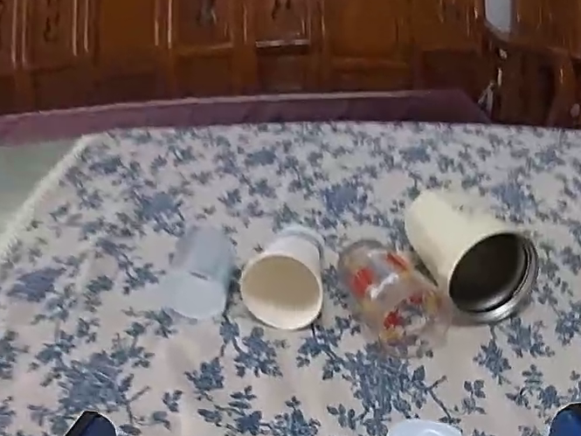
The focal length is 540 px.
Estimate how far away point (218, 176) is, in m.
0.74
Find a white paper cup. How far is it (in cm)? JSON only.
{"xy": [280, 285], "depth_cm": 46.5}
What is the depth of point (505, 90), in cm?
129.0
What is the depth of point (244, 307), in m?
0.49
